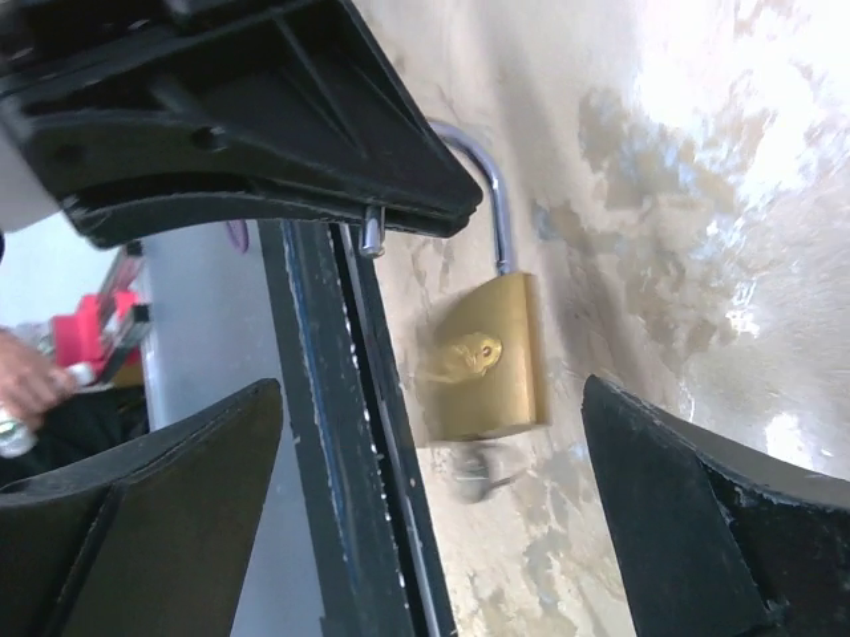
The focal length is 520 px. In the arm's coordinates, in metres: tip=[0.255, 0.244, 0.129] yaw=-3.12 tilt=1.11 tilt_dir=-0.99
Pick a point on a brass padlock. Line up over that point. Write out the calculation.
Brass padlock: pixel (482, 370)
Spot straight below the gripper: (495, 381)
Gap right in the image ≈ -0.006 m
Gap up in the image ≈ 0.003 m
Image right, in the arm's axes = (cos(yaw), sin(yaw)) = (cos(-3.12), sin(-3.12)) = (-1.000, -0.022)
Image up, in the arm's axes = (-sin(yaw), cos(yaw)) = (0.022, -1.000)
Move = gap right * image right + gap up * image up = -0.006 * (-1.000, -0.022) + 0.003 * (0.022, -1.000) = (0.006, -0.003) m
New position = tip + move = (0.255, 0.244) + (0.006, -0.003) = (0.261, 0.241) m
Length of the move = sqrt(0.006^2 + (-0.003)^2) = 0.007 m
Lined up already (within 0.02 m)? 0.007 < 0.02, so yes
